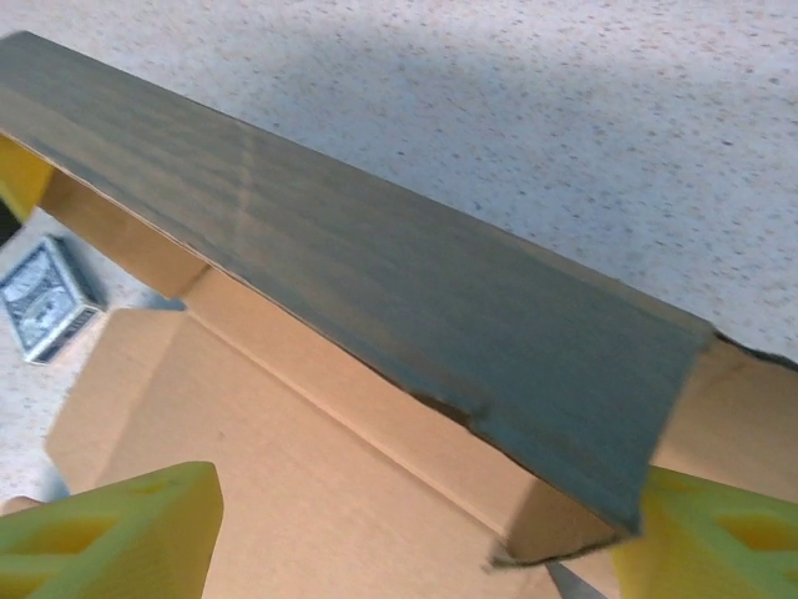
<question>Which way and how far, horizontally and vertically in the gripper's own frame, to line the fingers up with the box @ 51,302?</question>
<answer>left by 27.6 centimeters, then down by 9.4 centimeters</answer>
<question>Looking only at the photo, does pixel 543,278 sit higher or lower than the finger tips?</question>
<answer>higher</answer>
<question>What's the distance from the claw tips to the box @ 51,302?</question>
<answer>39.7 centimeters</answer>
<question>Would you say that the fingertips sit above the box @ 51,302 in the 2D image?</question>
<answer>no</answer>
